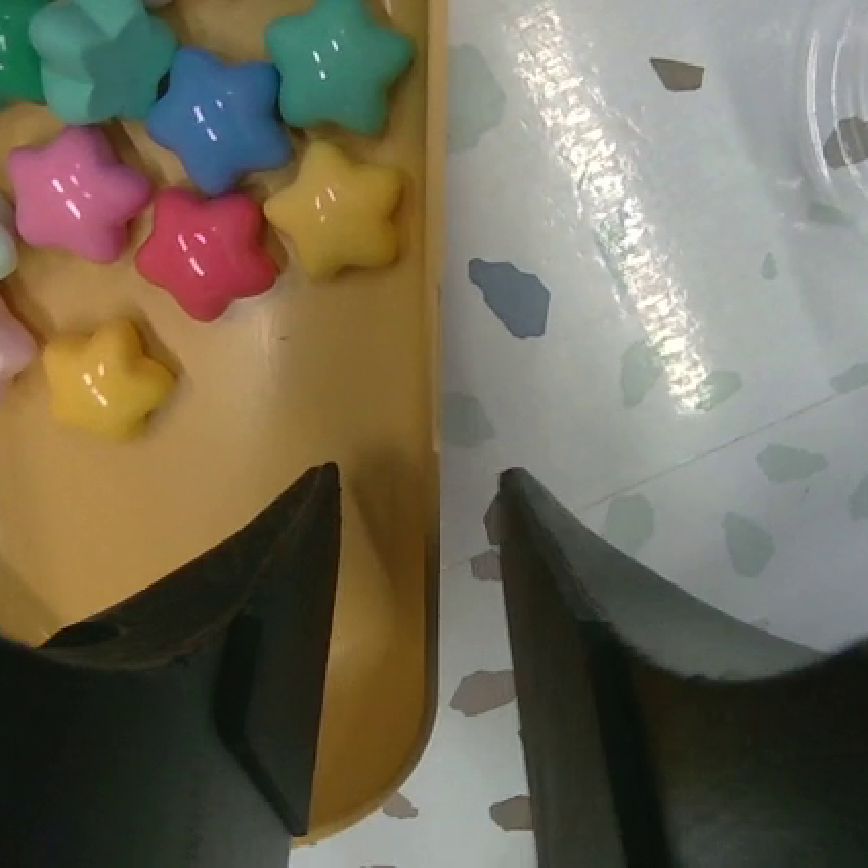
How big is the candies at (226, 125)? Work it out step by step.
Physical size ≈ 2.2 cm
Edge pixels: (152, 110), (286, 138)
Size in the image = √((286 − 152)² + (138 − 110)²) = 137 px
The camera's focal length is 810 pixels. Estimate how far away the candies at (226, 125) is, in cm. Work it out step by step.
Distance = focal length × physical size ÷ size in the image = 810 × 2.2 ÷ 137 = 13.0 cm
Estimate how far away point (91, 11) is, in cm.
12.1
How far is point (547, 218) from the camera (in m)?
0.15
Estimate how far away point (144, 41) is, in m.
0.13
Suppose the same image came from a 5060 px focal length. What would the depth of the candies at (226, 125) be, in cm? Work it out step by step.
Distance = focal length × physical size ÷ size in the image = 5060 × 2.2 ÷ 137 = 81.3 cm
